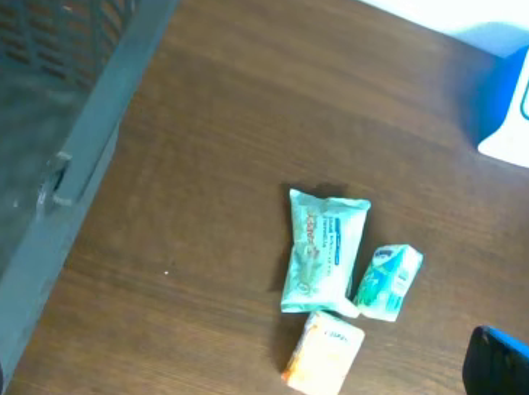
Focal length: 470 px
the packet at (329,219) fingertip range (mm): 408
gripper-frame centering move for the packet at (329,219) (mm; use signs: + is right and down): [97, 170]
